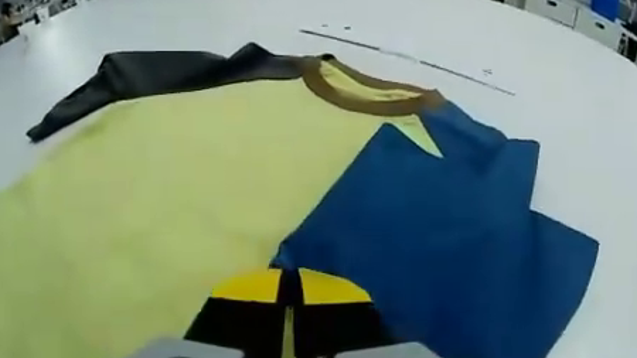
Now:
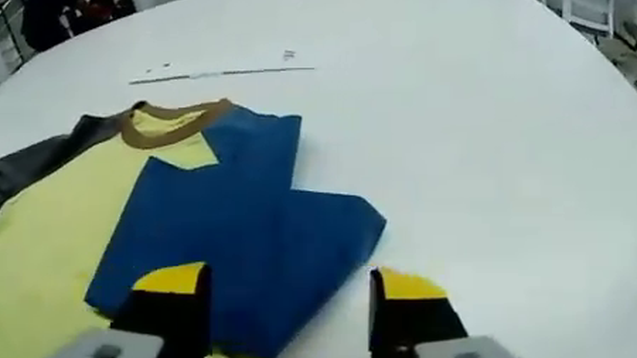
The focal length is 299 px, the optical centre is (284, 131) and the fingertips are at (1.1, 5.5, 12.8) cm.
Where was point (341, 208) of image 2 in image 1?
[580, 247]
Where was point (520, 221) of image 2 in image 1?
out of view
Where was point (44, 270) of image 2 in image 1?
[155, 203]
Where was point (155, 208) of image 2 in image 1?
[383, 181]
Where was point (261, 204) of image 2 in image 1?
[501, 217]
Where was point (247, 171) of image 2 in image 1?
[487, 178]
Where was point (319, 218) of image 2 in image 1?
[566, 252]
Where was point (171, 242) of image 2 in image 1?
[401, 225]
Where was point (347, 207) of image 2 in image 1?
[586, 248]
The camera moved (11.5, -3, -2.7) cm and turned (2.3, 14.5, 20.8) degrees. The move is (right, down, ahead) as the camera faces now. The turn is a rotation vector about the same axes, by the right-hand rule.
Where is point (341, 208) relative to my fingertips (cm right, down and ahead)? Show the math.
Match in image 1: (580, 247)
Lens distortion: too large to triangulate
Depth ≈ 15.6 cm
Right of the camera ≈ 3.1 cm
Down from the camera ≈ 4.2 cm
Offset = (right, down, depth) - fingertips = (3.1, 4.2, 15.6) - (1.1, 5.5, 12.8) = (2.0, -1.3, 2.8) cm
If I closed now, would that point be between the fingertips? no
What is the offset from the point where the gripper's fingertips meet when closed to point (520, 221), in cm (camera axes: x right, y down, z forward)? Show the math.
Match in image 1: out of view, so can't triangulate
Depth ≈ 13.6 cm
Right of the camera ≈ 14.6 cm
Down from the camera ≈ 5.6 cm
Offset = (right, down, depth) - fingertips = (14.6, 5.6, 13.6) - (1.1, 5.5, 12.8) = (13.5, 0.1, 0.8) cm
If I closed now, would that point be between the fingertips? no
